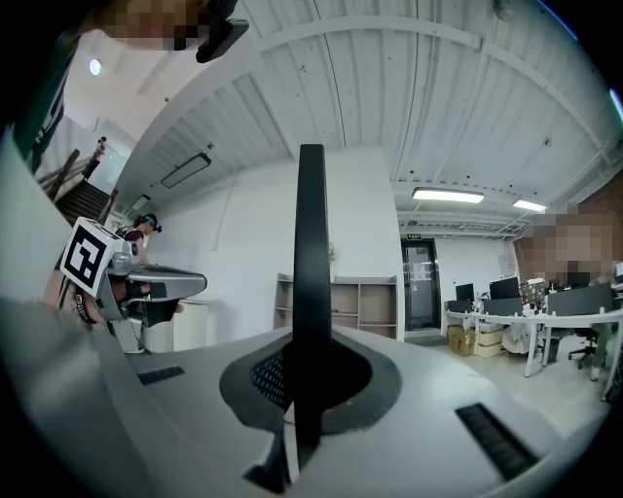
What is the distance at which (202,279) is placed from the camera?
17.8 cm
